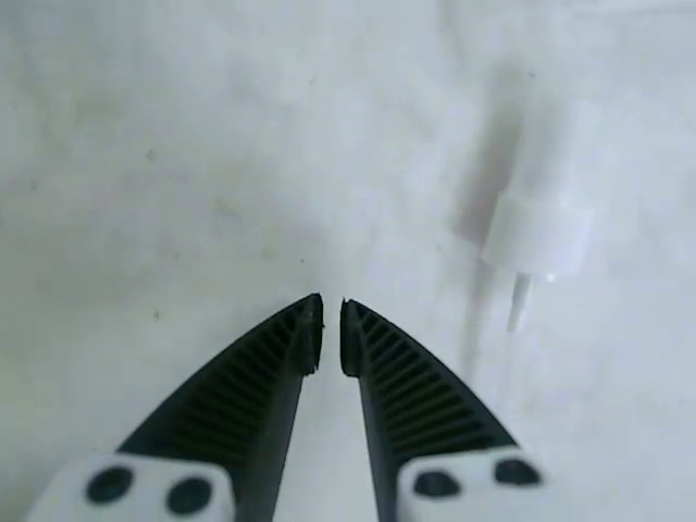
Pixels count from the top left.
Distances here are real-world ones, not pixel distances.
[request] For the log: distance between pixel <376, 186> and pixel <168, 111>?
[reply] 0.056 m.
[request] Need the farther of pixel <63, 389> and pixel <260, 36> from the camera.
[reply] Pixel <63, 389>.
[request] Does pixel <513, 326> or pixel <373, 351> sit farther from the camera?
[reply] Pixel <513, 326>.
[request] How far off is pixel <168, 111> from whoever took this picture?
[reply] 0.125 m.
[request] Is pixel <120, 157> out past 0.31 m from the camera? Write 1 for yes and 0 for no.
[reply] 0
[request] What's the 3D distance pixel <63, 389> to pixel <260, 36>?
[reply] 0.113 m.
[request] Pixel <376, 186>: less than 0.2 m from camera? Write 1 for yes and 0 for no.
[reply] 1
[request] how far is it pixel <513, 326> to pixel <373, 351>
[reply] 0.051 m.
